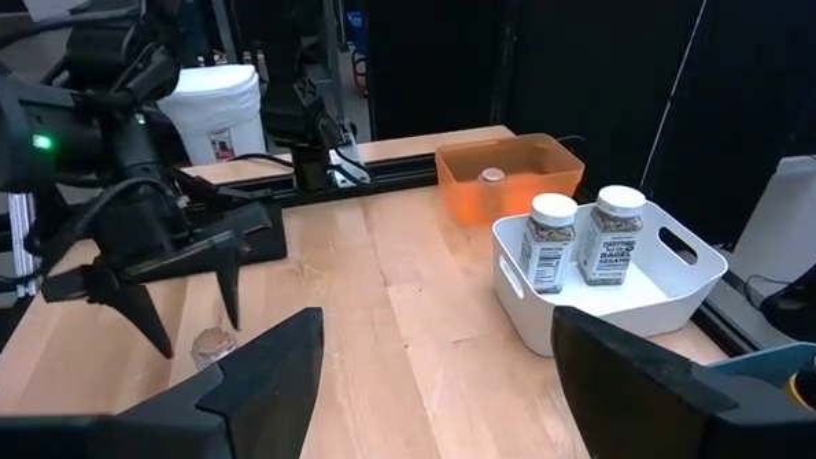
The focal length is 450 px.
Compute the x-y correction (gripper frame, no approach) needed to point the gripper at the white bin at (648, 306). right 8.8 inches, then down 5.5 inches
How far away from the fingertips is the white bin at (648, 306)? approximately 14.9 inches
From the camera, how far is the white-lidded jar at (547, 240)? approximately 17.8 inches
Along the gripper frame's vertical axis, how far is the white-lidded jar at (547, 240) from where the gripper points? down 3.8 inches
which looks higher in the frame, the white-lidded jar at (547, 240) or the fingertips the white-lidded jar at (547, 240)
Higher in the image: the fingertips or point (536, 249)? point (536, 249)
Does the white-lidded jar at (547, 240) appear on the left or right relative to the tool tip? right
